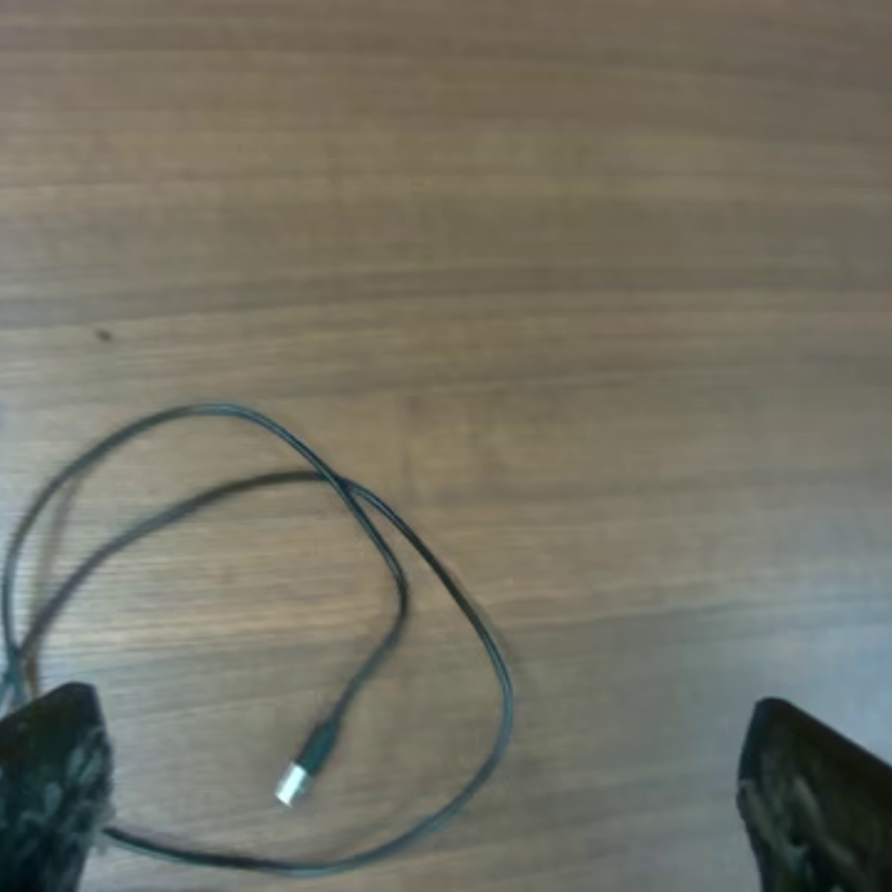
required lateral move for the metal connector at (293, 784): left
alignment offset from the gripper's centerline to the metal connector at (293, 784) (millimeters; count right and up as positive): -51, -168
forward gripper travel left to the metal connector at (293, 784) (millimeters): 139
